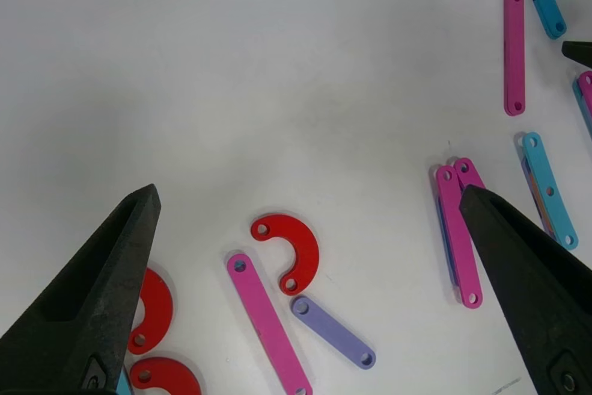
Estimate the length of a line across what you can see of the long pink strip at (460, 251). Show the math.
True span ≈ 12.9 cm
Endpoints: (444, 166), (472, 308)
Span in pixels = sqrt((472 - 444)^2 + (308 - 166)^2) = 145 px
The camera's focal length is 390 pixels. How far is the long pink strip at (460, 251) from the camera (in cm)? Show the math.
Depth = focal length * true span / span in pixels = 390 * 12.9 / 145 = 34.7 cm
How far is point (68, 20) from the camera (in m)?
0.306
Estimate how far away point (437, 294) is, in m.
0.350
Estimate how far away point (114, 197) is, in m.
0.300
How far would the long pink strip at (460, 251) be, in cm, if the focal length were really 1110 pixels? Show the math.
Depth = focal length * true span / span in pixels = 1110 * 12.9 / 145 = 98.8 cm
